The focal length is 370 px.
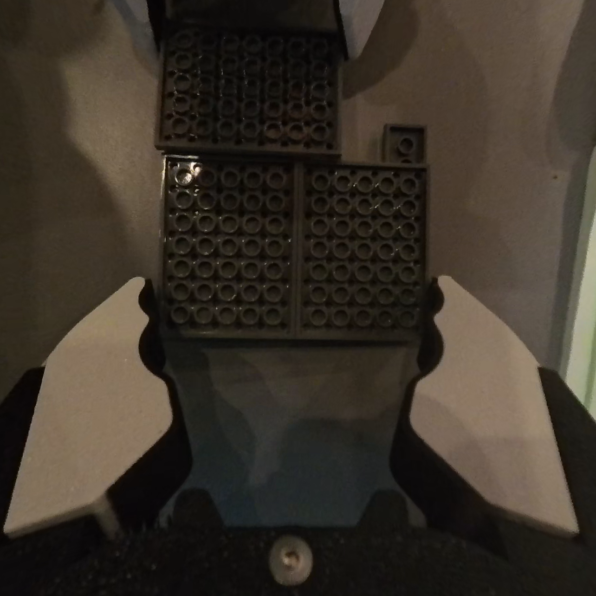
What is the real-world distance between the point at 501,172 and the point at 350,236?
0.064m

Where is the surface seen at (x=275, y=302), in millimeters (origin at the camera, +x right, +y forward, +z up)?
(-8, 133, -2)

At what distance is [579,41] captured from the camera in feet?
0.476

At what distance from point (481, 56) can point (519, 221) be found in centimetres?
6.6

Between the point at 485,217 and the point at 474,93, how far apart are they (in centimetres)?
4.8

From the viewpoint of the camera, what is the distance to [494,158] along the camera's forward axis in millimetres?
144

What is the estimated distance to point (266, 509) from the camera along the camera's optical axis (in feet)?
0.460

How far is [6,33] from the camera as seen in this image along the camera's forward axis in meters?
0.151

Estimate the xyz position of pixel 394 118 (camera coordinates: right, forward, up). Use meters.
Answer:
(0.038, 0.146, 0.070)

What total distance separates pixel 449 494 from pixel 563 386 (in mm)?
38

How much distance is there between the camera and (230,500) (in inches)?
5.53

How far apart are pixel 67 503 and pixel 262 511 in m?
0.097

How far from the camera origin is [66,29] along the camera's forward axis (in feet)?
0.493

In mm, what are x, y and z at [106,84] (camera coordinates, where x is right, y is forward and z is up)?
(-77, 149, 86)

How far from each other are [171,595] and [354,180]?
0.126 metres

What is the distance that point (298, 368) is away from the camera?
0.467 feet

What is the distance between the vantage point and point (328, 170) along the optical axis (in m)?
0.135

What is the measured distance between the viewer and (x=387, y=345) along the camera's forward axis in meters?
0.142
